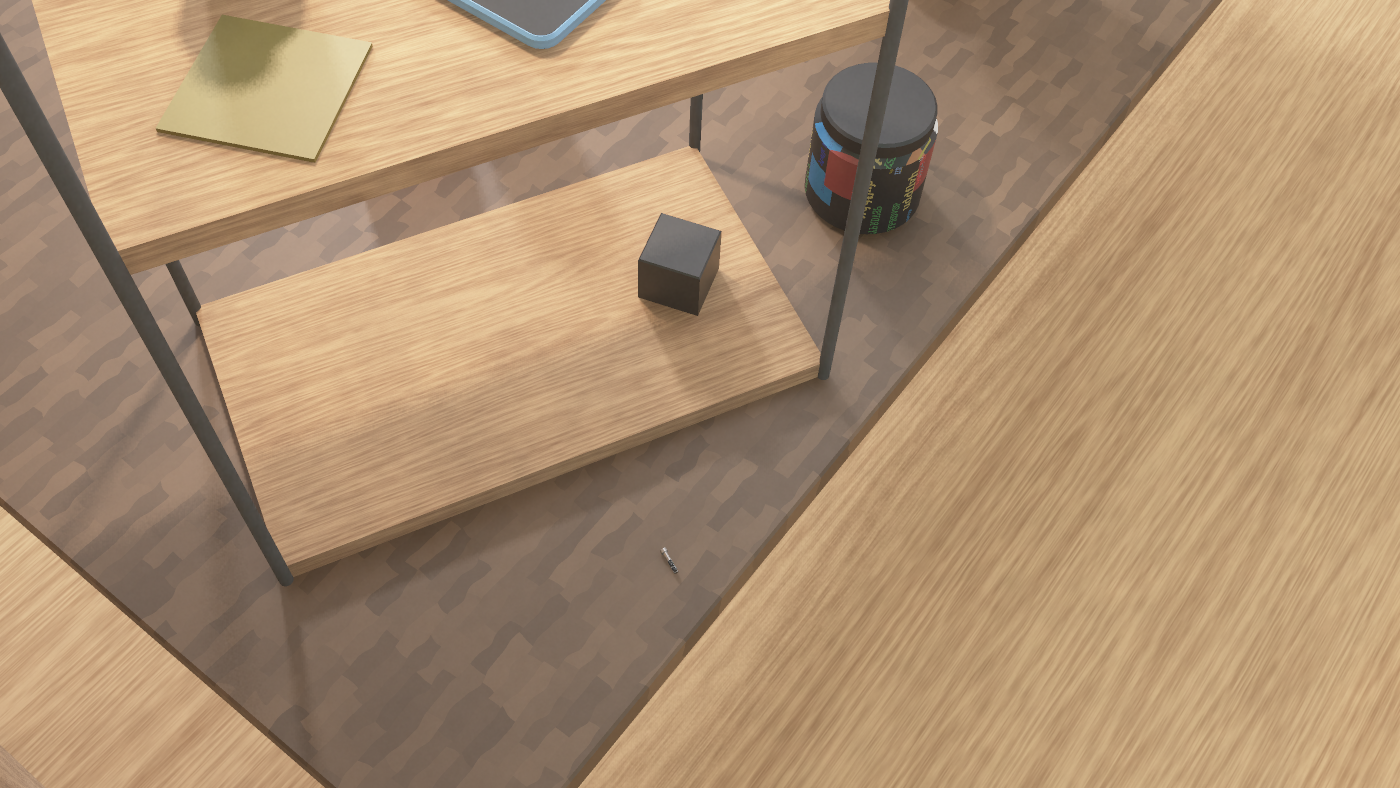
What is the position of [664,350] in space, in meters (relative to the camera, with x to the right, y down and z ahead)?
(-0.025, -0.030, 0.942)

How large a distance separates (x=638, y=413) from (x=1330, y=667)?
117.9 centimetres

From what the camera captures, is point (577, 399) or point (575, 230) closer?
point (577, 399)

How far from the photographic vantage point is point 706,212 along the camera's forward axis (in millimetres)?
1007

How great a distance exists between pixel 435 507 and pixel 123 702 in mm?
953

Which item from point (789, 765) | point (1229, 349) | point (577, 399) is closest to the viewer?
point (577, 399)

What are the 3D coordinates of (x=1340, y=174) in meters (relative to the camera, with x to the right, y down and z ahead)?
(1.000, -0.343, 2.121)

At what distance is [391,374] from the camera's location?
0.924 m

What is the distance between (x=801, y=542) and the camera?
69.18 inches

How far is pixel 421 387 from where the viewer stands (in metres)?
0.919

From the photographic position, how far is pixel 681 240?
0.936 m

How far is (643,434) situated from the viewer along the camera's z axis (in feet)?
2.990

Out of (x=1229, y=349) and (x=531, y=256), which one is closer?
(x=531, y=256)

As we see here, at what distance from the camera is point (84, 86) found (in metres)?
0.625

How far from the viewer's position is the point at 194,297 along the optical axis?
93.5 cm

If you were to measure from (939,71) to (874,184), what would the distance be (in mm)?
201

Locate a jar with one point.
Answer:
(893,155)

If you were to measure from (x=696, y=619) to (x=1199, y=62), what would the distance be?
5.753 ft
